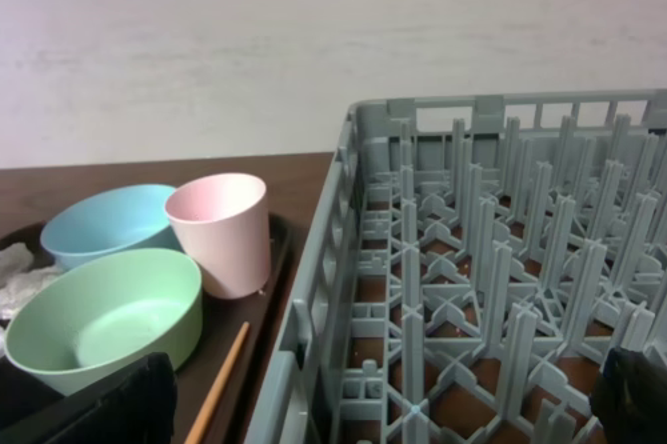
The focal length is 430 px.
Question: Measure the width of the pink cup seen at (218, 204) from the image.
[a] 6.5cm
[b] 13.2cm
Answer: [a] 6.5cm

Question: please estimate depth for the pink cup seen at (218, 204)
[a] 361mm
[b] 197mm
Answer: [a] 361mm

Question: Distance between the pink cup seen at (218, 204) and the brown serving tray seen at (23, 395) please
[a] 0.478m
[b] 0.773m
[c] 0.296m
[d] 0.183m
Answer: [d] 0.183m

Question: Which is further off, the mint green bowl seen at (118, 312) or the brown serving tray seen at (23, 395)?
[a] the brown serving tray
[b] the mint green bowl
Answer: [b] the mint green bowl

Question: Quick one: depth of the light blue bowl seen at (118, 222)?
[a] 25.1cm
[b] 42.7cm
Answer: [b] 42.7cm

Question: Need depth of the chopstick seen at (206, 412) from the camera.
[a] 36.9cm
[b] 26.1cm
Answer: [b] 26.1cm

